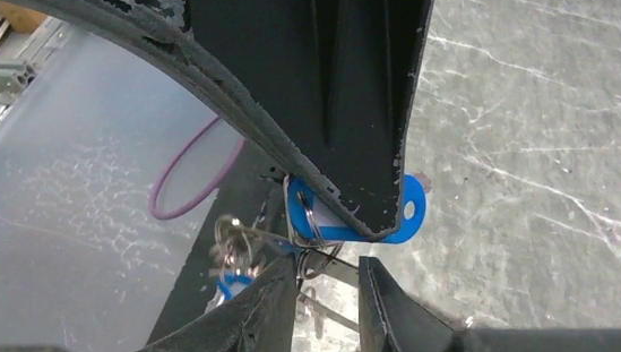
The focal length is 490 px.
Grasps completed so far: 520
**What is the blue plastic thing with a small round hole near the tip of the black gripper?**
It looks like a blue key tag.

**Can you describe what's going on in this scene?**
A black gripper with worn edges reaches down from the top, in front of a bunch of metal rings and keys with a blue tag. A cloudy, see-through plastic surface and a purple loop are on the left. A grey marble-patterned surface fills the right side.

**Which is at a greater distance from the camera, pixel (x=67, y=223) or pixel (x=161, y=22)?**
pixel (x=67, y=223)

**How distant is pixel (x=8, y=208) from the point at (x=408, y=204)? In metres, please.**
0.584

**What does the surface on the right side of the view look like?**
Grey with white, marble-like veins

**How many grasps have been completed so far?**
So far, 520 grasps have been completed.

